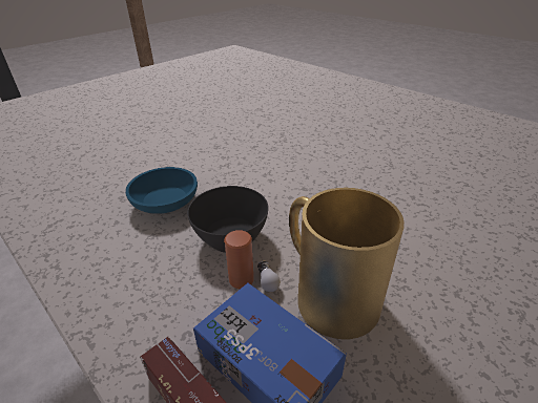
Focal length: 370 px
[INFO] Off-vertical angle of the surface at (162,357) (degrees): 90
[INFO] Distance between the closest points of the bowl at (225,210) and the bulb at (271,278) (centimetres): 3
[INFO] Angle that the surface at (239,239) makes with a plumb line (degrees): 90
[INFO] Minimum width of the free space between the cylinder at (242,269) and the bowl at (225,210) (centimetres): 1
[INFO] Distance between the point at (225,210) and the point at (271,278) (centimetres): 13
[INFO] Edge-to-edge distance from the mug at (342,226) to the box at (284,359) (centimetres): 2
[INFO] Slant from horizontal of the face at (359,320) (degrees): 90
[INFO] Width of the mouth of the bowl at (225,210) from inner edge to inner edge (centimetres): 9
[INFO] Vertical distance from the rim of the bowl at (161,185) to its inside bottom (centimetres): 2
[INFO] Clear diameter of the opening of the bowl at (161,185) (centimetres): 8
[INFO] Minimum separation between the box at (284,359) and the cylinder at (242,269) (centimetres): 2
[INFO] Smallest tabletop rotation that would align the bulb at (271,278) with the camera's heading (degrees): 18
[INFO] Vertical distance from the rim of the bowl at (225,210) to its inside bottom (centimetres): 4
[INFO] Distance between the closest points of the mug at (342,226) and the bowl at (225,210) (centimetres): 3
